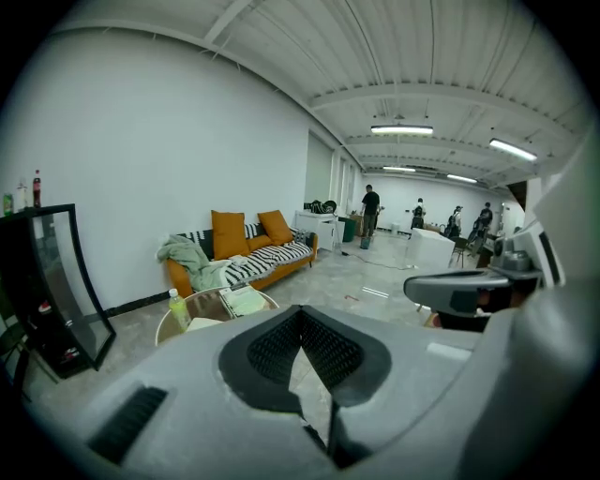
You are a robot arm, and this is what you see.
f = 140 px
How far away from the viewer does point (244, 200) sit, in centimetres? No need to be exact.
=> Roughly 169 cm.
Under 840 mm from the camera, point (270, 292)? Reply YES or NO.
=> NO.
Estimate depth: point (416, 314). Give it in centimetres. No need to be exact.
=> Roughly 115 cm.
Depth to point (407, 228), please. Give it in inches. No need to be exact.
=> Roughly 194 in.
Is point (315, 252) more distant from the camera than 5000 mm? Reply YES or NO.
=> NO.
